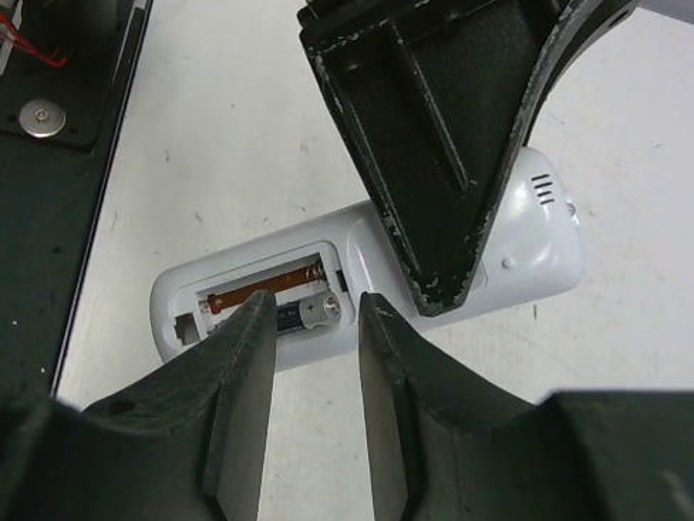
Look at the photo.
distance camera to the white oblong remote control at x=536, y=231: 0.157 meters
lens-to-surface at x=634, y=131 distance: 0.577 meters
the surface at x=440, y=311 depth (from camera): 0.157 meters
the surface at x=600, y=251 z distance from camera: 0.510 meters
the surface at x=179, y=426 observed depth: 0.063 meters
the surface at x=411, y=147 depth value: 0.153 meters
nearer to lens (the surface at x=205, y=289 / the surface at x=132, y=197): The surface at x=205, y=289
